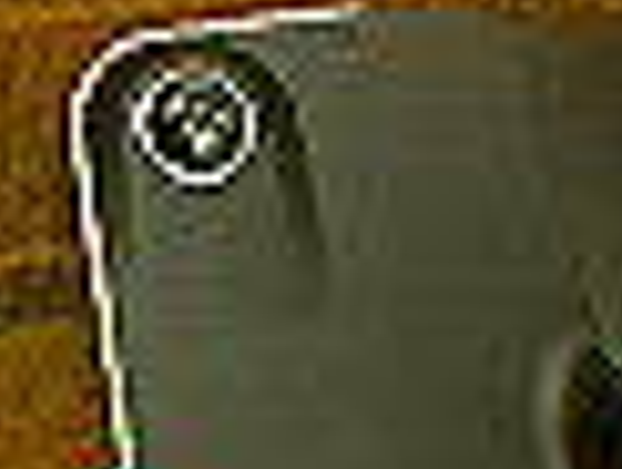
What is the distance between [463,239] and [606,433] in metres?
0.117

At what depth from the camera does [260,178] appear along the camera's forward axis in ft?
1.474

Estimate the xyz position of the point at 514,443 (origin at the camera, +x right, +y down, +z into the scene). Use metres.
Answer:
(0.096, 0.098, 0.419)

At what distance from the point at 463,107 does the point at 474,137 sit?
1.7 centimetres

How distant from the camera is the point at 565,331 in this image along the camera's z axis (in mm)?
447

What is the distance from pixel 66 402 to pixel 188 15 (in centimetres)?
31.8

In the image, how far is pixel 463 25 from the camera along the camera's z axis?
0.481 metres

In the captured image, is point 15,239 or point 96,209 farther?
point 15,239

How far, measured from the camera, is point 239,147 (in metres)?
0.450

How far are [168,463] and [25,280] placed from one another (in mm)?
337

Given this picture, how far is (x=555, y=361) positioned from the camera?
1.440 feet

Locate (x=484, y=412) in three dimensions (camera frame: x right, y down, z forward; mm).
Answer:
(82, 84, 426)

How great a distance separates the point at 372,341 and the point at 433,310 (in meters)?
0.033

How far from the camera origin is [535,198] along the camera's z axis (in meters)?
0.465

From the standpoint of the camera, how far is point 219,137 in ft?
1.473

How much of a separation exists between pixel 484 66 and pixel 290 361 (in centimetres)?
18.2

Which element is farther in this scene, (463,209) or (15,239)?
(15,239)

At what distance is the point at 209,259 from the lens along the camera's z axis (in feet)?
1.439

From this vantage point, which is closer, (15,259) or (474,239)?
(474,239)

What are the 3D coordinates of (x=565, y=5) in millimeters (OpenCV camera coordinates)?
(228, -204, 822)

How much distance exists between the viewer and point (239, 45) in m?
0.461
